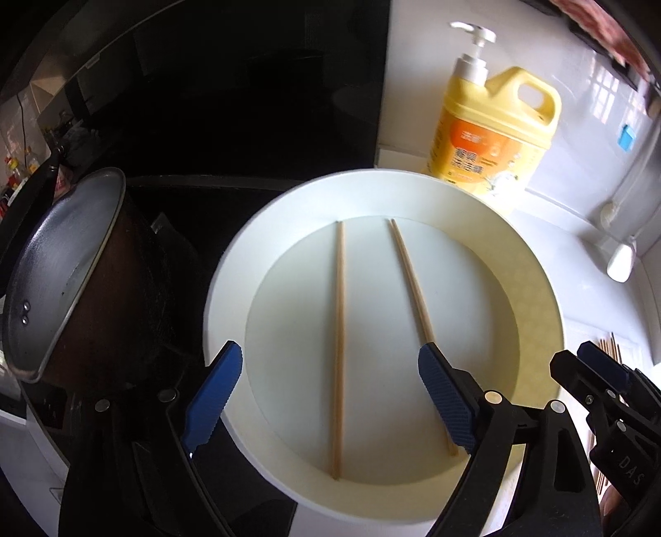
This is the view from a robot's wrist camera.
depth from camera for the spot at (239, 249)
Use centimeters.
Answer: roughly 19 centimeters
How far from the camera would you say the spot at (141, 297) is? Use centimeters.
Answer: roughly 14 centimeters
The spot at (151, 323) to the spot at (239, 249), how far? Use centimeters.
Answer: roughly 9 centimeters
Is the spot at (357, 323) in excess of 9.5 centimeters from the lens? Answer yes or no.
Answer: yes
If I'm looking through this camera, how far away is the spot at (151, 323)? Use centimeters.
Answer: roughly 15 centimeters
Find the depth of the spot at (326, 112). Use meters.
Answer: roughly 0.24 meters
